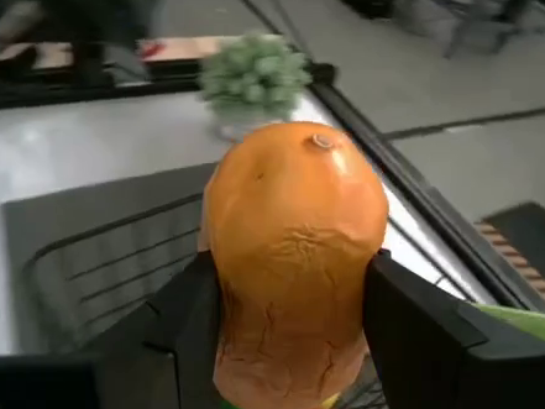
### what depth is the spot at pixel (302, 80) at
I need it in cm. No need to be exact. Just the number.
55

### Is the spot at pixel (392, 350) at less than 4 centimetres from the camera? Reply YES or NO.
NO.

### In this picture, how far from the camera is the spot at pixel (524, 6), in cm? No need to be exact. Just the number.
311

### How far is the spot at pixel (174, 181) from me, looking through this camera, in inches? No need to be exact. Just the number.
20

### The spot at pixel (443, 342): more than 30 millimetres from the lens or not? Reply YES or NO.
YES.

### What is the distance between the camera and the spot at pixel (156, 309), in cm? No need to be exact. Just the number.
7

